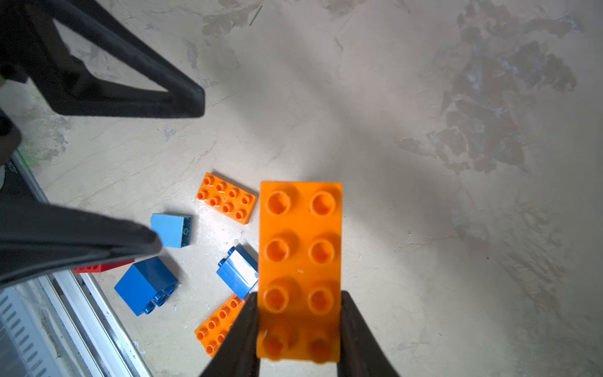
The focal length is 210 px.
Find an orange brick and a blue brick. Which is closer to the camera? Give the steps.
Orange brick: pixel (300, 207), depth ~ 8.7 cm
Blue brick: pixel (147, 283), depth ~ 21.6 cm
Compare the depths: 8.7 < 21.6
Closer to the camera: orange brick
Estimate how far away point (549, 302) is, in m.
0.200
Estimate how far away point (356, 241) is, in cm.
22.4
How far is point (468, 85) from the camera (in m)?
0.221
